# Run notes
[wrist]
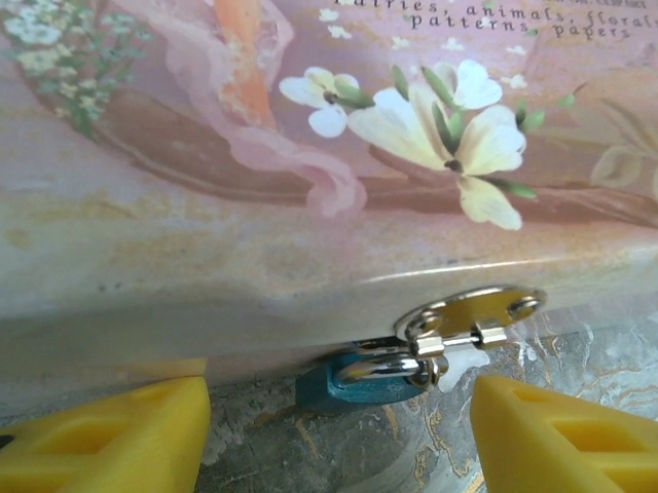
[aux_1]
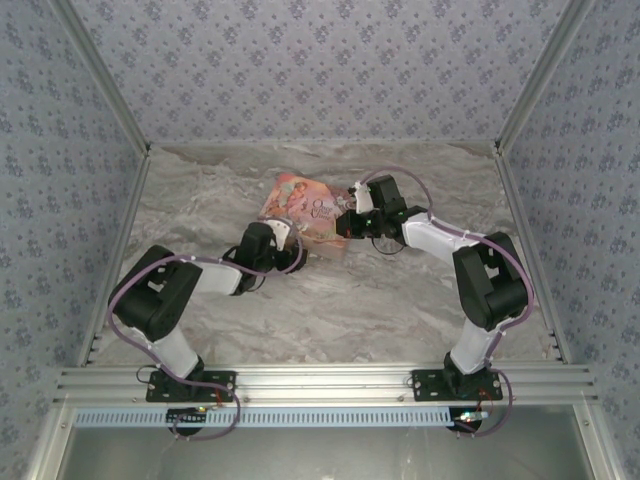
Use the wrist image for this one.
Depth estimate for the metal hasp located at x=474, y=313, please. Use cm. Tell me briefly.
I'd say 6.3 cm.

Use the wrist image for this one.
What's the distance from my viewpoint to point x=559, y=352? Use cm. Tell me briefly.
About 14.1 cm from the camera.

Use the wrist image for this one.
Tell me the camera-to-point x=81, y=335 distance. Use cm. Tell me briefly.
It's 5.3 cm away.

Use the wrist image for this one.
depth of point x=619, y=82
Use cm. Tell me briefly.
7.7 cm.

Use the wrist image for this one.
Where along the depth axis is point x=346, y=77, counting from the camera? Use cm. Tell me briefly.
Somewhere near 6.5 cm.

